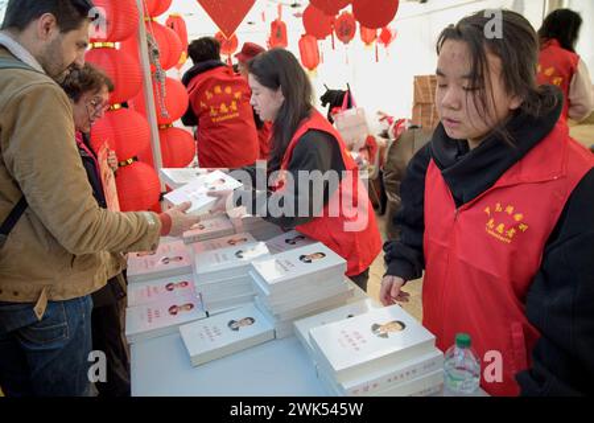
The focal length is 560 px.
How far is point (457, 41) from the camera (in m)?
1.15
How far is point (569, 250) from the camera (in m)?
1.03
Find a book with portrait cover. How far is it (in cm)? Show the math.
Position in the image: (368, 343)
Edges: (314, 353), (429, 332)
Apparent span = sqrt((429 - 314)**2 + (353 - 332)**2) = 117 px
Physical span ~ 23.3 cm
Depth = focal length * physical span / apparent span = 560 * 23.3 / 117 = 111.5 cm
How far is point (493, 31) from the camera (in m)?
1.14
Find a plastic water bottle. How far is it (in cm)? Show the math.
Position in the image: (461, 366)
Edges: (461, 333), (463, 394)
Apparent span = sqrt((463 - 461)**2 + (394 - 333)**2) = 61 px
Physical span ~ 12.2 cm
Depth = focal length * physical span / apparent span = 560 * 12.2 / 61 = 112.0 cm
